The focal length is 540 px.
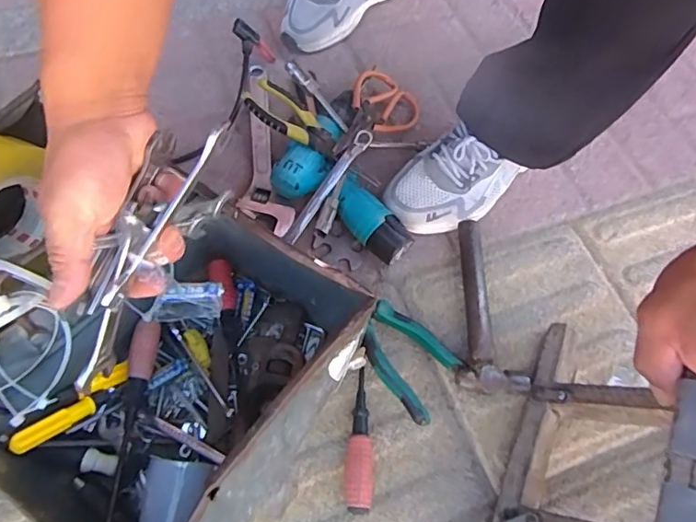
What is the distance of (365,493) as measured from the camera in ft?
1.711

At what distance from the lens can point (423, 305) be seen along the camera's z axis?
2.088ft

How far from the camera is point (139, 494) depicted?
18.92 inches

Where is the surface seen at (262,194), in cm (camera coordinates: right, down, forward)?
(-10.7, -8.5, 66.3)

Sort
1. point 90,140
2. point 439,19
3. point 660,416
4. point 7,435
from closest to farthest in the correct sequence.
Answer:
1. point 90,140
2. point 7,435
3. point 660,416
4. point 439,19

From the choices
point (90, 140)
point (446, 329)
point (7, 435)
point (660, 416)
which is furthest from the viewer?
point (446, 329)

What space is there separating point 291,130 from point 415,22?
1.190 feet

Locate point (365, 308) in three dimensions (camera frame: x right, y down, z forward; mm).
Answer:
(13, 37, 440)

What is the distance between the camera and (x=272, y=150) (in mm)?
691

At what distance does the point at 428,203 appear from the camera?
0.648m

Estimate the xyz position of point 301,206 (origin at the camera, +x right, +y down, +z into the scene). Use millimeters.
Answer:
(-59, -71, 673)

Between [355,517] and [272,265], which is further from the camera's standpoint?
[272,265]

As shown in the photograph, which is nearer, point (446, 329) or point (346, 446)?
point (346, 446)

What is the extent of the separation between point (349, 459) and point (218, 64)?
22.89 inches

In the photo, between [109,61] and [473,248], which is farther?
[473,248]

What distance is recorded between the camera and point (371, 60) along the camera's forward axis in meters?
0.800

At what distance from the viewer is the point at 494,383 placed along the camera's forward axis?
57.7 centimetres

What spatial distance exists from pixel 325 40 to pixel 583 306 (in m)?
0.506

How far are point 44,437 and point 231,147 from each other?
39.9 centimetres

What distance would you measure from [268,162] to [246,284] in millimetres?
177

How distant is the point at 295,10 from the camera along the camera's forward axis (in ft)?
2.536

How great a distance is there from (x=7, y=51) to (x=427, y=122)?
24.30 inches

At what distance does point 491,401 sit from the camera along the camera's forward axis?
0.592m
